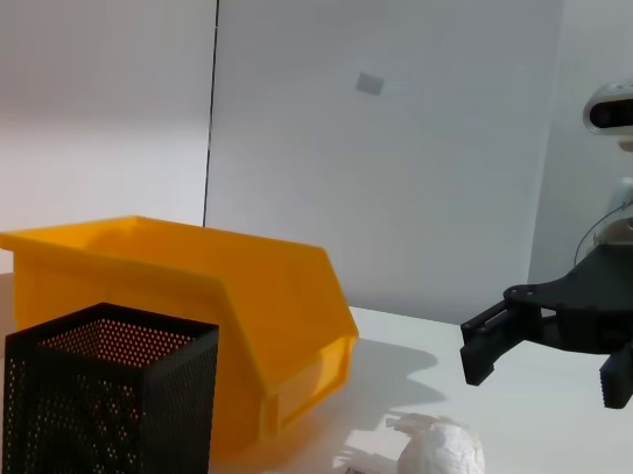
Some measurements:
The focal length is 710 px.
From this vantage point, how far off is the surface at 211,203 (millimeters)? The camera is 883 millimetres from the surface at 211,203.
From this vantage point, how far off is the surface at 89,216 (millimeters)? The camera is 660 millimetres from the surface at 89,216.
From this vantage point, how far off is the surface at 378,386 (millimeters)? The camera is 591 millimetres from the surface at 378,386.
